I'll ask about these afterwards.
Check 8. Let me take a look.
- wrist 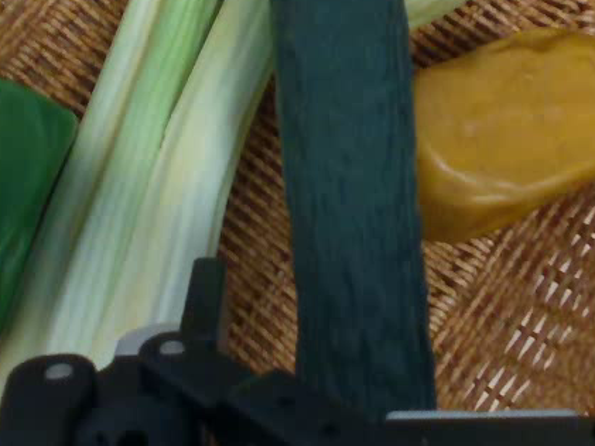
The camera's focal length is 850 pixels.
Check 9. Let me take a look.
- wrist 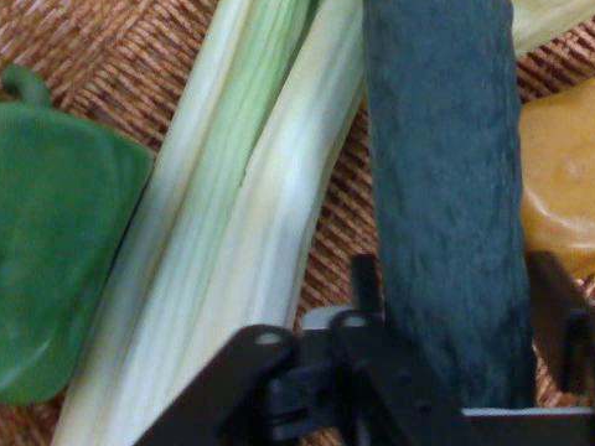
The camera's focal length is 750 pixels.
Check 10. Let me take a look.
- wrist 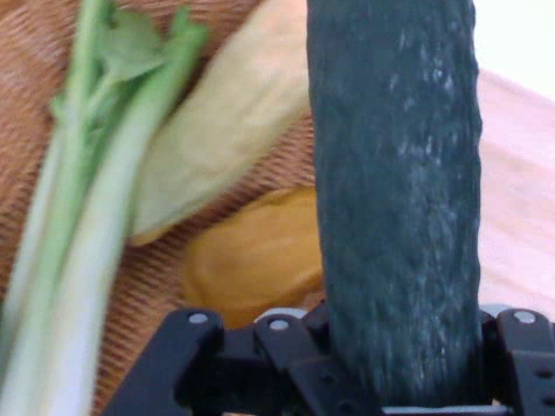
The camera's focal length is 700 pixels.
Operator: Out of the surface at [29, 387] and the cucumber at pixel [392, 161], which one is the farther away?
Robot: The surface at [29, 387]
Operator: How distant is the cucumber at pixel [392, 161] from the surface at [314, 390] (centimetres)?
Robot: ~4.7 centimeters
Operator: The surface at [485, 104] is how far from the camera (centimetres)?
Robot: ~43.4 centimeters
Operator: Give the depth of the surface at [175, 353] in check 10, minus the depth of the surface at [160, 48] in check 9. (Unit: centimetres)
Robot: -11.7 centimeters
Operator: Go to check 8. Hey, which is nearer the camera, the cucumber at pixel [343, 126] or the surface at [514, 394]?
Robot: The cucumber at pixel [343, 126]
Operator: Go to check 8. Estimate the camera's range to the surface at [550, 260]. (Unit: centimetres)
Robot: ~29.2 centimeters
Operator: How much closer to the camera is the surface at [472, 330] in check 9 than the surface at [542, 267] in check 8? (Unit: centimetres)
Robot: 13.3 centimeters
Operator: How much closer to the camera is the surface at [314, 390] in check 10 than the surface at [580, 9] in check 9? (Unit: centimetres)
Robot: 9.6 centimeters
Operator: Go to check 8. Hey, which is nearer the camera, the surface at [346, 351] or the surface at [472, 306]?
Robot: The surface at [346, 351]
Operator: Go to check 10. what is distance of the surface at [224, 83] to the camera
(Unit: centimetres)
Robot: ~33.7 centimeters
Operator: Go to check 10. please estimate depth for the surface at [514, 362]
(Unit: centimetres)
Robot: ~12.3 centimeters
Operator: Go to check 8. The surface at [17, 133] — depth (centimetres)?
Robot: ~23.1 centimeters
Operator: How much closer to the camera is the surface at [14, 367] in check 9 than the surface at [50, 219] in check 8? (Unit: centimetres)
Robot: 6.4 centimeters
